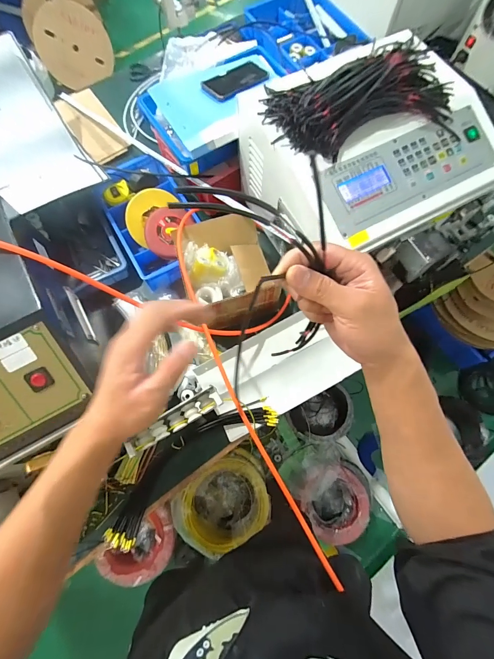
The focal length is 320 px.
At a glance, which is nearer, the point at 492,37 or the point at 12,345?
the point at 12,345

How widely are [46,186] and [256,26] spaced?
0.919 meters

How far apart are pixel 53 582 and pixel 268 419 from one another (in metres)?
0.470

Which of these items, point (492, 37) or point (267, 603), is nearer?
point (267, 603)

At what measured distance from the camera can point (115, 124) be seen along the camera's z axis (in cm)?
102.9

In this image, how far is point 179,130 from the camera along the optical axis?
73.0cm

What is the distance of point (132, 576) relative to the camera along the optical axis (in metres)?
1.205

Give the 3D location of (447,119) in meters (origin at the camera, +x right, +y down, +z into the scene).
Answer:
(0.387, -0.406, 0.612)

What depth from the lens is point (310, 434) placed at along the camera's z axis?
4.235 ft

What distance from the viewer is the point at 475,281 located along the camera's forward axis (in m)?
1.241

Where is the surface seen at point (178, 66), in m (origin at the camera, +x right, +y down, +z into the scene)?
(-0.169, -0.654, 0.786)

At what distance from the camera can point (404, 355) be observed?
27.9 centimetres

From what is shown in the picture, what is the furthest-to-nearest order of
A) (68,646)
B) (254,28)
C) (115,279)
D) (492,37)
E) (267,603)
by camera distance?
1. (68,646)
2. (254,28)
3. (492,37)
4. (115,279)
5. (267,603)

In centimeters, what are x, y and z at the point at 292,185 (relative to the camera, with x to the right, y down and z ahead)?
(9.0, -28.3, 62.1)

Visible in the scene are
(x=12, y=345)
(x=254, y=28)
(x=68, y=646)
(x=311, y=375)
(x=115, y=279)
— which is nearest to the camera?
(x=12, y=345)

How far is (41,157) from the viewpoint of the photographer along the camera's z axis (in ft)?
2.815

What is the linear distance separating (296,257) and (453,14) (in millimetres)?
1340

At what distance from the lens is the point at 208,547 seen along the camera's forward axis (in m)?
1.187

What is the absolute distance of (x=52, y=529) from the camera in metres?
0.276

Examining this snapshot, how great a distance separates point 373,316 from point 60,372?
40.6 centimetres

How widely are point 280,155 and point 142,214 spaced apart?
39.3cm

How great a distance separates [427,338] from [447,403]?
1.040 ft

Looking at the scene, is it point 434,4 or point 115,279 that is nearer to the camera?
point 115,279
